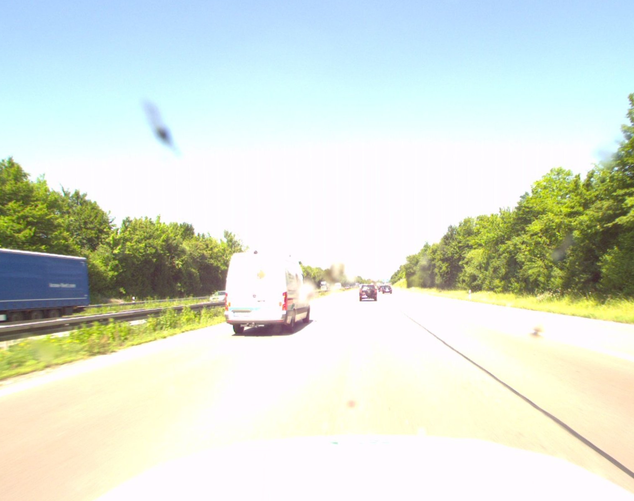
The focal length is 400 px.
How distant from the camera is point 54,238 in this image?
1586 inches

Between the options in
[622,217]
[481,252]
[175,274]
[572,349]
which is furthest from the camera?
[175,274]

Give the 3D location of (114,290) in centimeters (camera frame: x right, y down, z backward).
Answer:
(-2396, 486, -5078)

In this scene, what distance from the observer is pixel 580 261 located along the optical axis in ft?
77.6

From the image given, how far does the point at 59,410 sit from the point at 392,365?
16.9ft

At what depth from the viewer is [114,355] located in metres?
9.68

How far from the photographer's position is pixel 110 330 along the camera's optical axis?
38.4ft

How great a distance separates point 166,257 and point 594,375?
204 ft

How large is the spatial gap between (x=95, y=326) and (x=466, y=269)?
43861 millimetres

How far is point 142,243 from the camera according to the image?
2188 inches

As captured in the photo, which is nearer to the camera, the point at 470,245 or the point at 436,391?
the point at 436,391

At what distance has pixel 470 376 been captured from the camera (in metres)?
6.30

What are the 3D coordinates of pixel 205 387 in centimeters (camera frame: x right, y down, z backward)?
(-166, 207, -617)

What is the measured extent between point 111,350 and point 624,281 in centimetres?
2289

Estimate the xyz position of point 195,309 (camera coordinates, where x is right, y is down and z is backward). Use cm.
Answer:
(-521, 259, -1816)

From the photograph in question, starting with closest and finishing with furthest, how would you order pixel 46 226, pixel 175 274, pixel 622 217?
pixel 622 217 → pixel 46 226 → pixel 175 274

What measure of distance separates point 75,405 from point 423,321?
533 inches

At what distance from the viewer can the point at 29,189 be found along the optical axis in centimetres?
3900

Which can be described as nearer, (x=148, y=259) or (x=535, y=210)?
(x=535, y=210)

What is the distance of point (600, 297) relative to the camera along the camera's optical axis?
21.5m

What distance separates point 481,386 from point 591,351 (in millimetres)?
4500

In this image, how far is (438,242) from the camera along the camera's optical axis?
253 feet

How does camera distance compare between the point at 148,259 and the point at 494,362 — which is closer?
the point at 494,362
